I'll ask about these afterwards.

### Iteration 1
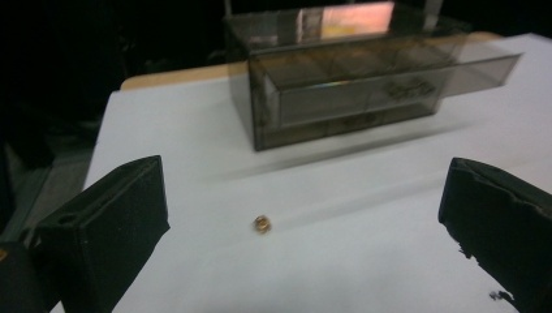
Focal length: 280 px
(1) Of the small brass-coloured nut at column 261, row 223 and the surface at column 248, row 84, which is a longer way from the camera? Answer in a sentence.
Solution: That's the surface at column 248, row 84.
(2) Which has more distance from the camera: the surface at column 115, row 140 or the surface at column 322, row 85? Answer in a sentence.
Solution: The surface at column 115, row 140 lies farther out.

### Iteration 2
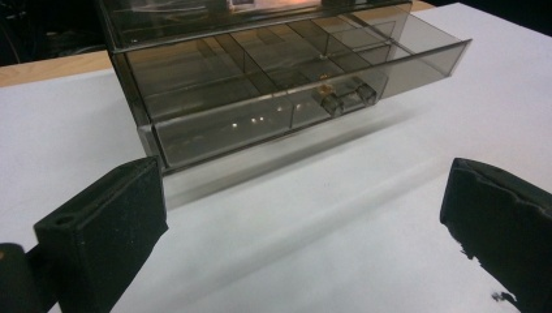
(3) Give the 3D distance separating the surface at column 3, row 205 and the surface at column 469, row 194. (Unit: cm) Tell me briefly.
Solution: About 28.4 cm.
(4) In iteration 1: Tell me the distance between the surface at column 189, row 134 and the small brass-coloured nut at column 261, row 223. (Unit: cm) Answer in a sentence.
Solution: It's about 15.8 cm.
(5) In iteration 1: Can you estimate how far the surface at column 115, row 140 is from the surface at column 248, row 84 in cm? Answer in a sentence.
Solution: It comes to 17.8 cm.
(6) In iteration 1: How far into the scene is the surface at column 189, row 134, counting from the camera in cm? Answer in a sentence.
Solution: The depth is 33.0 cm.
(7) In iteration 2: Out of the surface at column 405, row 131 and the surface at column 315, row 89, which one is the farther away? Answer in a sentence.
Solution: The surface at column 405, row 131 is further.
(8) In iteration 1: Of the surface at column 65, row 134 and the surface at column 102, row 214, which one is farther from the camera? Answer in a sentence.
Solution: That would be the surface at column 65, row 134.
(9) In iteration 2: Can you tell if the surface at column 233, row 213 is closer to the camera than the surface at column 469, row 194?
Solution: No
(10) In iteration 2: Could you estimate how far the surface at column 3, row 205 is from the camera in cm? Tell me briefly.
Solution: Somewhere near 20.5 cm.
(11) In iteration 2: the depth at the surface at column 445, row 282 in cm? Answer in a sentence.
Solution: It's roughly 18.0 cm from the lens.
